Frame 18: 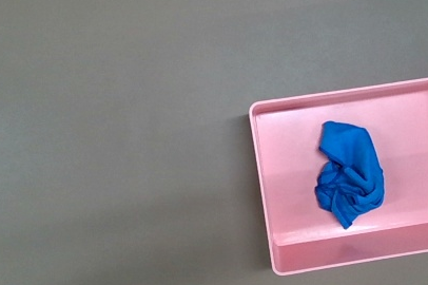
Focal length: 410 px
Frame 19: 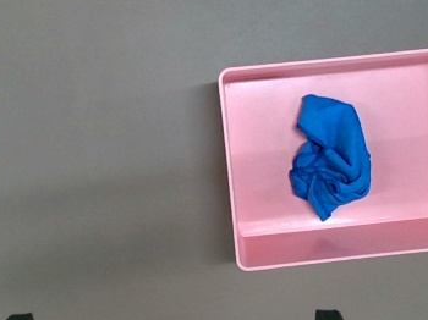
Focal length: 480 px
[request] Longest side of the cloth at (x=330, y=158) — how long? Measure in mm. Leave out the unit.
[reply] 159
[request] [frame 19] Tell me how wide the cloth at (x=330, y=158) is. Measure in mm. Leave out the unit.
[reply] 96
